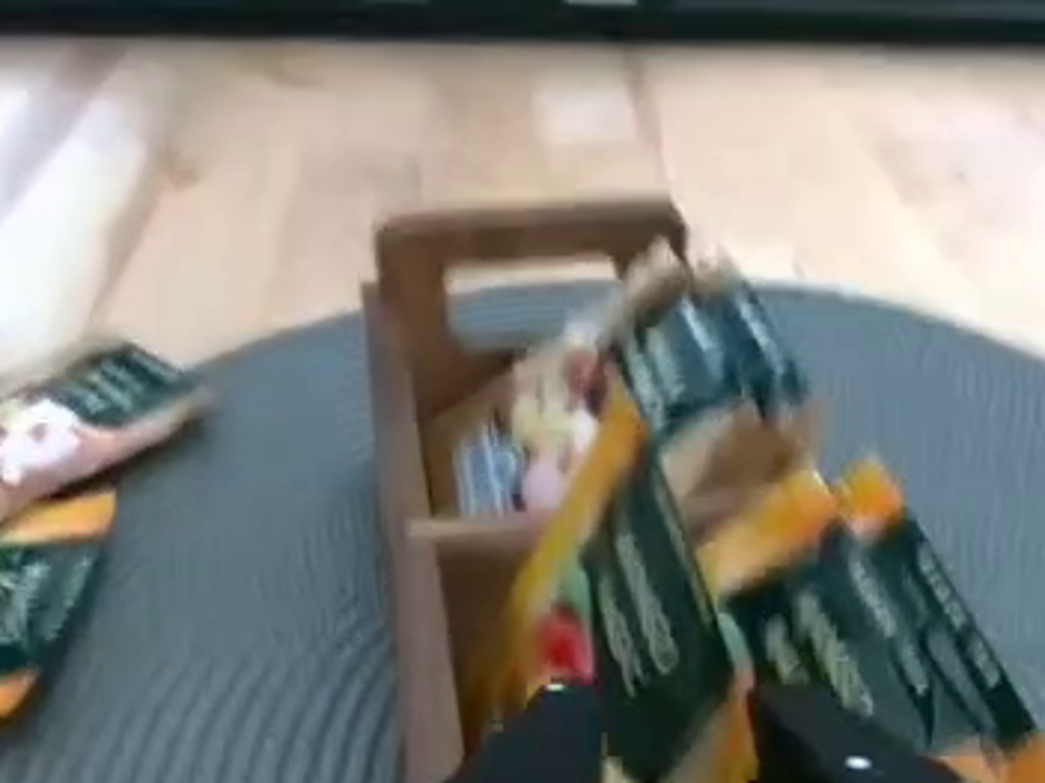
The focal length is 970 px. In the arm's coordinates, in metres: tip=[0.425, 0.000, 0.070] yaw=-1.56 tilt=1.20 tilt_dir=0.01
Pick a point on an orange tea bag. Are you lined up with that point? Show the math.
Orange tea bag: at (647, 638)
Going straight down, the gripper lands at: (664, 776)
Error right in the image ≈ -0.001 m
Error up in the image ≈ 0.020 m
Image right, in the arm's axes = (cos(yaw), sin(yaw)) = (cos(-1.56), sin(-1.56)) = (0.011, -1.000)
Image up, in the arm's axes = (-sin(yaw), cos(yaw)) = (1.000, 0.011)
Move = error right × image right + error up × image up = -0.001 × (0.011, -1.000) + 0.020 × (1.000, 0.011) = (0.020, 0.001) m
Goal = tip + move = (0.425, 0.000) + (0.020, 0.001) = (0.445, 0.001) m
Length of the move = √(0.020² + 0.001²) = 0.02002 m
Lined up (within 0.02 m)? 0.02002 ≥ 0.02, so no
